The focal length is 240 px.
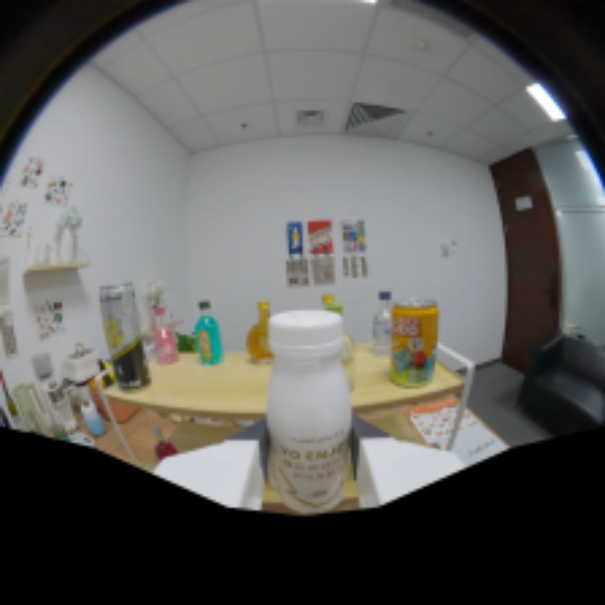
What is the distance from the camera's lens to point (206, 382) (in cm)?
28.7

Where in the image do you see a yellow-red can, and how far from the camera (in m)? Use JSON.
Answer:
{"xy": [414, 341], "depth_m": 0.223}

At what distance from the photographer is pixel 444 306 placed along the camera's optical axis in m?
2.079

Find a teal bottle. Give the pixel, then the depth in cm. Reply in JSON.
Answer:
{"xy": [206, 338], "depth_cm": 33.8}

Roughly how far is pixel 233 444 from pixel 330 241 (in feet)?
6.651

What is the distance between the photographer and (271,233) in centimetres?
199.1

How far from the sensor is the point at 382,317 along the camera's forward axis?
0.335m

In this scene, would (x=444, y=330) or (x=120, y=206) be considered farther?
(x=444, y=330)

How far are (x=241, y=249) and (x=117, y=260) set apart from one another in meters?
1.130

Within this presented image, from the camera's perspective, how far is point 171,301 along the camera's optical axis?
1689 mm

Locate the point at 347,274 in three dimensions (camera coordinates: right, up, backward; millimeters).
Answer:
(389, 263, -2036)

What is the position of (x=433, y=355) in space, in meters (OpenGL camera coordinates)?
(0.142, -0.055, -0.224)

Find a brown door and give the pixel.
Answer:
(525, 257)

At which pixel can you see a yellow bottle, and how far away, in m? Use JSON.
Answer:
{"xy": [260, 336], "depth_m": 0.343}

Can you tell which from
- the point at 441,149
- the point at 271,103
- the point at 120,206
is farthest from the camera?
the point at 441,149

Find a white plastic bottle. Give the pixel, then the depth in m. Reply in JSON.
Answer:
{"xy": [306, 392], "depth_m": 0.095}

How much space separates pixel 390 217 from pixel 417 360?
6.772 ft

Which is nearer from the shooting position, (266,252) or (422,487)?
(422,487)

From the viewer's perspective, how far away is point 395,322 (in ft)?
0.786

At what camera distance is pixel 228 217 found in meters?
1.967

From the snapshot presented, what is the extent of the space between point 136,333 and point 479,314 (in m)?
2.868

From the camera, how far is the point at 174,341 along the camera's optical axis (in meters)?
0.358

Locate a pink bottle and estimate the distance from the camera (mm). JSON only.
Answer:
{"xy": [166, 336], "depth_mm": 347}
